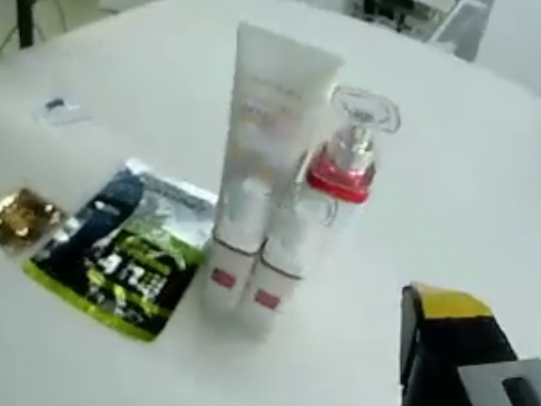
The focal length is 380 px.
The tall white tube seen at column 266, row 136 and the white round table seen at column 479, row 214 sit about 35.8 centimetres from each other.
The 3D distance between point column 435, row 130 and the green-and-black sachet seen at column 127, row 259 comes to 50.4 centimetres.
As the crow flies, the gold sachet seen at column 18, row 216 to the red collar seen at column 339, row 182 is 26.0 centimetres.
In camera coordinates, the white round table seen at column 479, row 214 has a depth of 43.2 centimetres.
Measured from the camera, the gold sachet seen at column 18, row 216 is 27.2 centimetres away.
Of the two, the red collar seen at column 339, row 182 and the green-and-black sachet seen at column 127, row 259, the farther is the green-and-black sachet.
